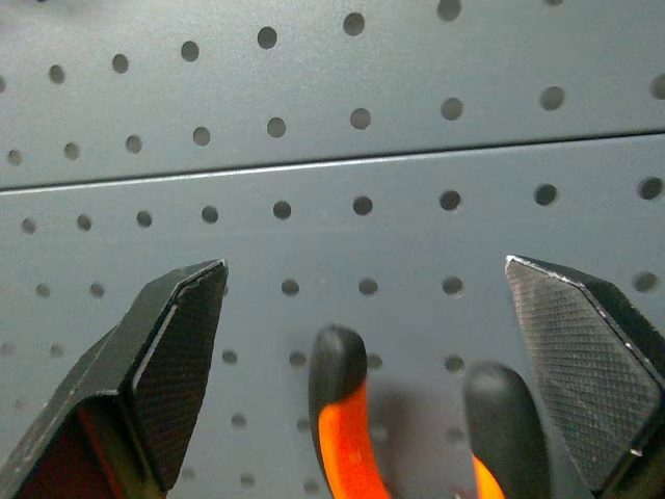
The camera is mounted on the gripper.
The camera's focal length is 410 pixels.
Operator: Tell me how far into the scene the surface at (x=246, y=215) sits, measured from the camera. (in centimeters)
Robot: around 13.4 centimeters
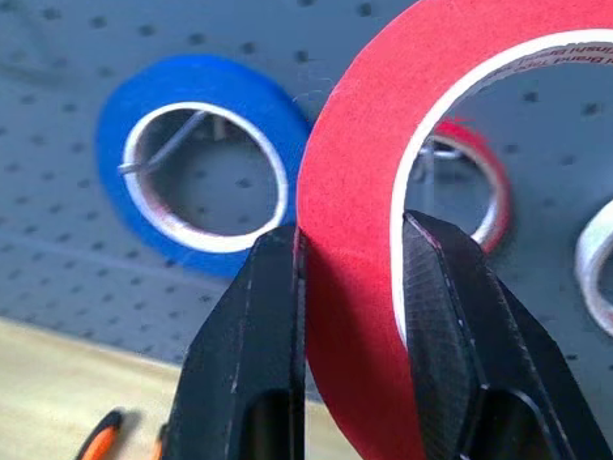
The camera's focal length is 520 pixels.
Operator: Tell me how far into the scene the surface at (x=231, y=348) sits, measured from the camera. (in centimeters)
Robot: around 6.5 centimeters
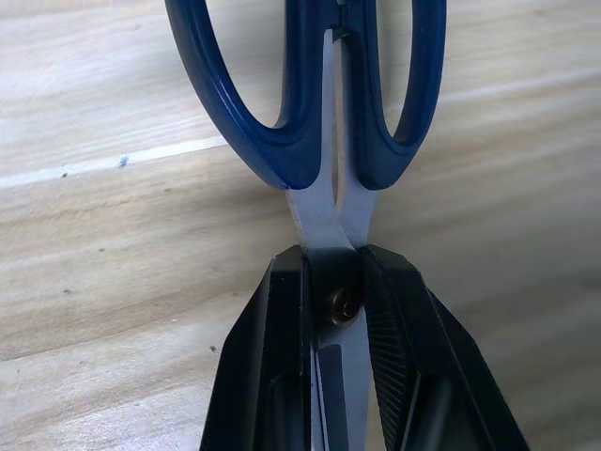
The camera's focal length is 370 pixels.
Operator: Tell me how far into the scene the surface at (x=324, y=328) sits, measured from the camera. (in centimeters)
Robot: around 9.2 centimeters
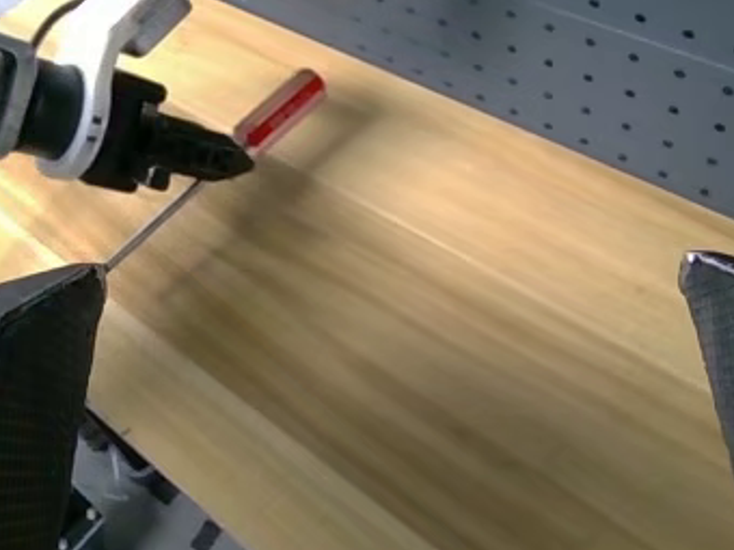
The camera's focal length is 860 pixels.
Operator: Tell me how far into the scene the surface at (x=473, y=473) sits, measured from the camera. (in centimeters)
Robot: around 41.2 centimeters
